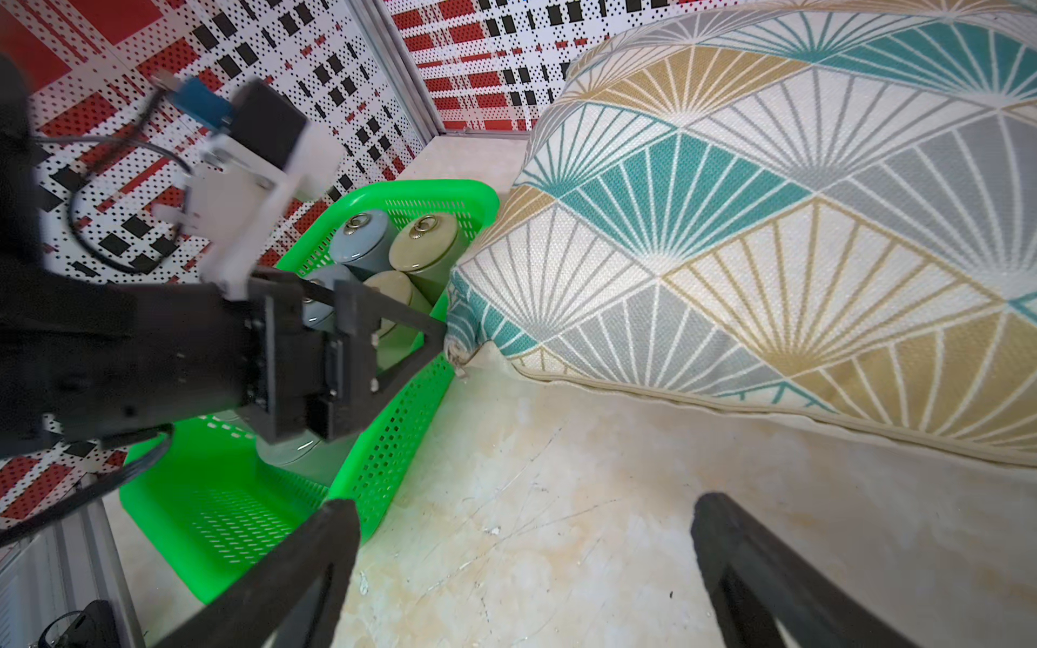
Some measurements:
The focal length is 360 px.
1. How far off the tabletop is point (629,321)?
About 13.2 centimetres.
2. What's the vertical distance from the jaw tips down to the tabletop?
About 19.9 centimetres.
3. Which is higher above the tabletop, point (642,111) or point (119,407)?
Point (119,407).
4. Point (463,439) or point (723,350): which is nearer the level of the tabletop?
Point (463,439).
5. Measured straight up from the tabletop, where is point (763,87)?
About 19.3 centimetres.
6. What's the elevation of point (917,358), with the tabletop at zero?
About 13.4 centimetres.
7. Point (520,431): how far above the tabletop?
About 0.0 centimetres.
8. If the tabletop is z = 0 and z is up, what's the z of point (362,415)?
About 16.5 centimetres.
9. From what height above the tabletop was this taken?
About 30.0 centimetres.
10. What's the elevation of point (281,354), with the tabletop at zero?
About 20.5 centimetres.
